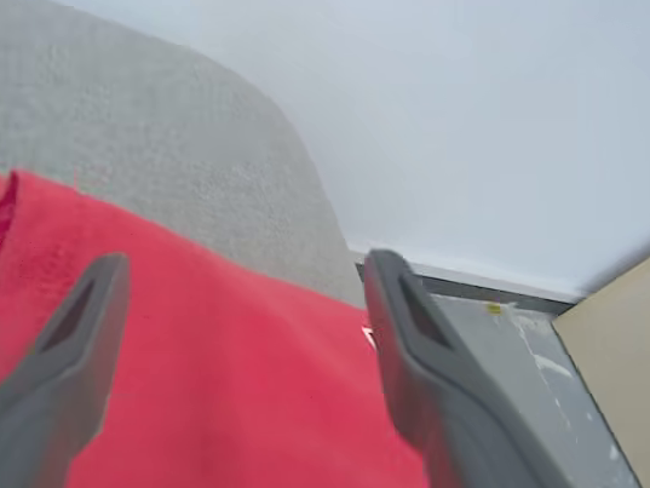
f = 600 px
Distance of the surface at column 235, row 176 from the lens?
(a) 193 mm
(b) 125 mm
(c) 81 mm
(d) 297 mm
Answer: d
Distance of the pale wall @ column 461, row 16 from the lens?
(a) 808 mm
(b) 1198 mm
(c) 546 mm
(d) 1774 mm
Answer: c
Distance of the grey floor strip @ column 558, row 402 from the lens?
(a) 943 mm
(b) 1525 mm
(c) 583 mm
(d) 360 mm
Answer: a
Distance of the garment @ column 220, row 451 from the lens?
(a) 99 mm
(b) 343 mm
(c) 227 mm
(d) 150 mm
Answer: d
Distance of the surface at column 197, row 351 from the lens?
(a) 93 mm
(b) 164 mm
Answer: b
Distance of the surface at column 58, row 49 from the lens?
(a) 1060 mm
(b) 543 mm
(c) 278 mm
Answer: c
